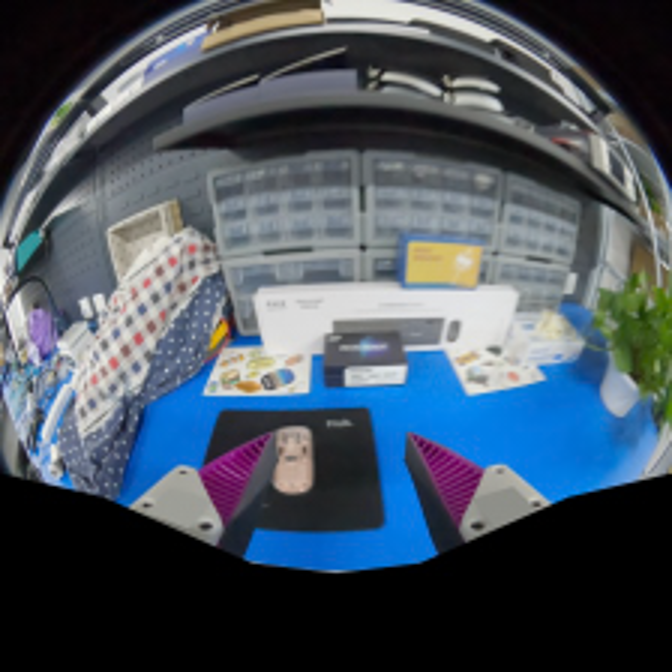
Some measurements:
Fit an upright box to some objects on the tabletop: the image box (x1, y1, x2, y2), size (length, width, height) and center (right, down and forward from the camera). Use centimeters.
small black box: [324, 333, 408, 387], [14.3, 8.1, 5.7], [5.1, 4.9, 47.6] cm

